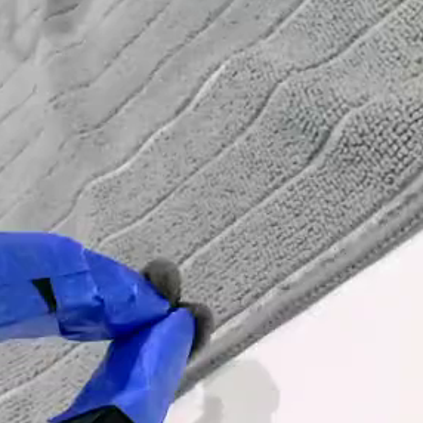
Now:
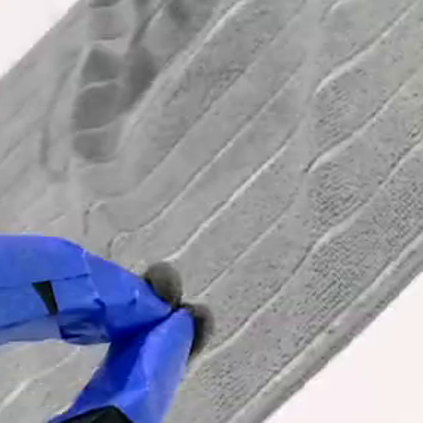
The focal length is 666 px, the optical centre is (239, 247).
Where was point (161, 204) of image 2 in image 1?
[128, 92]
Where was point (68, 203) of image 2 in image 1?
[28, 95]
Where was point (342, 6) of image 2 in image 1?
out of view
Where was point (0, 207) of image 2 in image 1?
out of view
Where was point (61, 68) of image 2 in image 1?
out of view
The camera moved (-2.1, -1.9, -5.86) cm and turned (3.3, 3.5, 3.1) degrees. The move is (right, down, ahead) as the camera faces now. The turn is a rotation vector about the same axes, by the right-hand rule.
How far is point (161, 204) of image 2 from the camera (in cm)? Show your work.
Same point in image 1: (128, 92)
Lens distortion: small
With the camera's turn undone = (128, 92) rotated by (-3.3, -3.5, -3.1) degrees = (80, 138)
Parallax in x = 80 - 161 = -81 px
Pixels from centre = 80 - 239 = -159 px
Depth = (focal length × move right - pixels from centre × move ahead) / parallax = (666 × (-2.1) - (-159) × (-5.86)) / (-81) = (-1398.6 - 931.74) / (-81) = -2330.34 / (-81) = 28.8 cm
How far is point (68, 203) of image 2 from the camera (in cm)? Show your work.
Same point in image 1: (28, 95)
Lens distortion: small
With the camera's turn undone = (28, 95) rotated by (-3.3, -3.5, -3.1) degrees = (-22, 145)
Parallax in x = -22 - 68 = -90 px
Pixels from centre = -22 - 239 = -261 px
Depth = (focal length × move right - pixels from centre × move ahead) / parallax = (666 × (-2.1) - (-261) × (-5.86)) / (-90) = (-1398.6 - 1529.46) / (-90) = -2928.06 / (-90) = 32.5 cm
